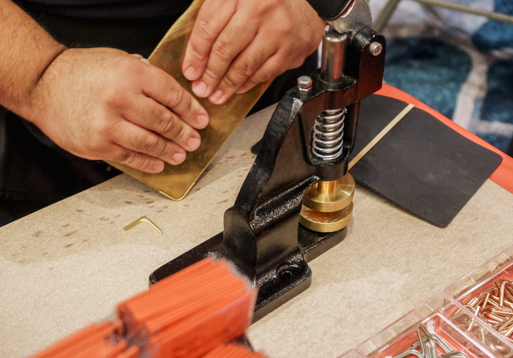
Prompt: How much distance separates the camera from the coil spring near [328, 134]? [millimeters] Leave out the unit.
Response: 656

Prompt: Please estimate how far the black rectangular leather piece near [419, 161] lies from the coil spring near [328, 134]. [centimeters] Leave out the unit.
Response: 19.3

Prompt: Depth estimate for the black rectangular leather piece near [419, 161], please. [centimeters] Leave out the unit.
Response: 81.0

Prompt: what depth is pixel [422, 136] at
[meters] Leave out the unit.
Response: 0.841

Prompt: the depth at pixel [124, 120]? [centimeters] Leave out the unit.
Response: 72.9

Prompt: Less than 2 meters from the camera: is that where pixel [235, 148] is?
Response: yes

